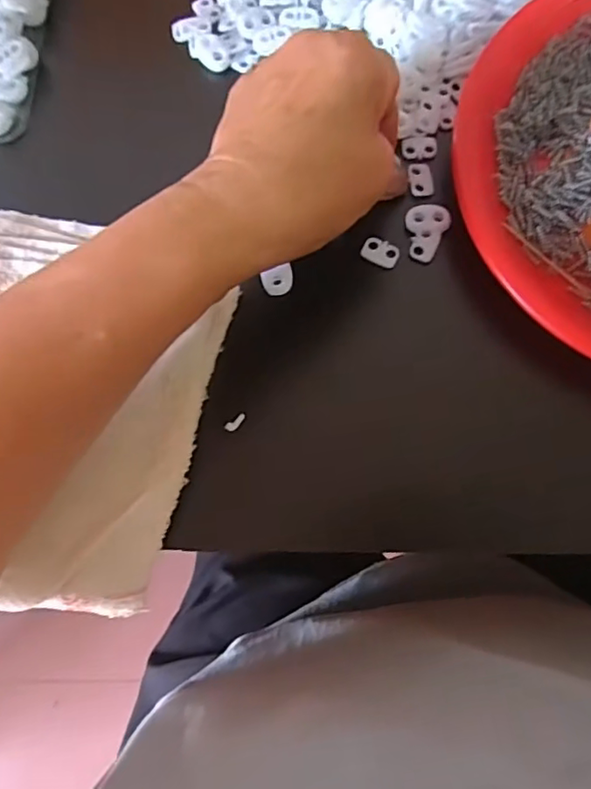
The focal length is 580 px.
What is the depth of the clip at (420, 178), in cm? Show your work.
Opposite edges: (420, 163), (420, 197)
Real span: about 1.8 cm
Span in pixels = 197 - 163 = 34 px
Depth = focal length * real span / span in pixels = 580 * 1.8 / 34 = 30.7 cm
